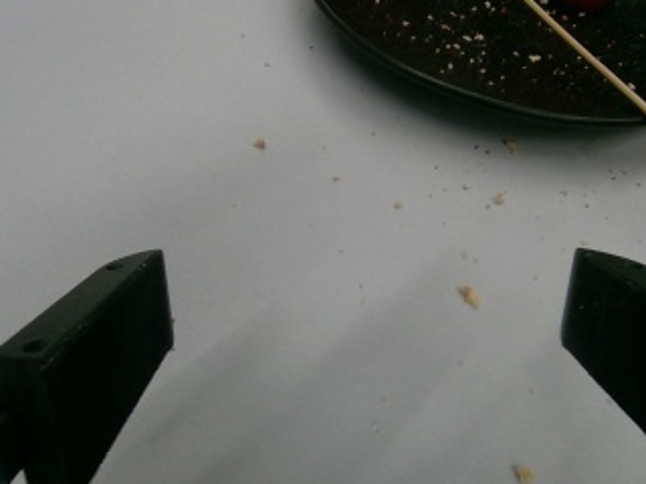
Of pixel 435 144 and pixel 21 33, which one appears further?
pixel 21 33

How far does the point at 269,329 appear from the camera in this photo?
128mm

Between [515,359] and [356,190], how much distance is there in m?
0.075

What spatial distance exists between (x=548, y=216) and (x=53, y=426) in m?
0.154

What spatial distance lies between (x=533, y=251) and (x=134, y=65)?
17.6cm

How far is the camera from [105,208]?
148mm

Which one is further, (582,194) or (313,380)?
(582,194)

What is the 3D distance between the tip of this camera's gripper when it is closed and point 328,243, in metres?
0.033

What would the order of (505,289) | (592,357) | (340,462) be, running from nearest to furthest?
(592,357) < (340,462) < (505,289)

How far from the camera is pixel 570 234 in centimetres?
15.1

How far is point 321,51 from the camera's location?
0.198 metres

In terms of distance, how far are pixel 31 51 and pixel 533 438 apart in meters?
0.239

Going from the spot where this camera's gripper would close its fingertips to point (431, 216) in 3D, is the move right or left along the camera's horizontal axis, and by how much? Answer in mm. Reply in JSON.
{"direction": "right", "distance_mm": 28}

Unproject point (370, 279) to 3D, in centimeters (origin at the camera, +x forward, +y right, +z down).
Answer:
(13.8, 1.5, 1.2)

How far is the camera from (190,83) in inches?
7.17

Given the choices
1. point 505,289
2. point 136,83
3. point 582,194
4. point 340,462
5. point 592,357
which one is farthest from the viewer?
point 136,83

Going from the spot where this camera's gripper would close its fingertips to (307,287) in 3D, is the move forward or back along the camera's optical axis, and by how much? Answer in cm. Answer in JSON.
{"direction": "forward", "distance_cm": 2.2}

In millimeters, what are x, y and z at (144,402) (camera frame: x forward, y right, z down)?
(116, -47, 43)

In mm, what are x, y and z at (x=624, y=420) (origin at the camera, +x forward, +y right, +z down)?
(119, 82, 49)

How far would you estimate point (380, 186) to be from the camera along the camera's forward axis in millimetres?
158

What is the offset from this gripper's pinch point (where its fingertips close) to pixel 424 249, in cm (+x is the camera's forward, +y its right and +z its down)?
(3.2, 2.4, -0.5)

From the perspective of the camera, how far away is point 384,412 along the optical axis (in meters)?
0.117

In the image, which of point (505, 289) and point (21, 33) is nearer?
point (505, 289)

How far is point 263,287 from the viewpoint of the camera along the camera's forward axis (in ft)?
0.443

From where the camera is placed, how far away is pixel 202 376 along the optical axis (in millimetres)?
120

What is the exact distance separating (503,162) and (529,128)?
0.080 feet

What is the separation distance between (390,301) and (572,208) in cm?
7.9
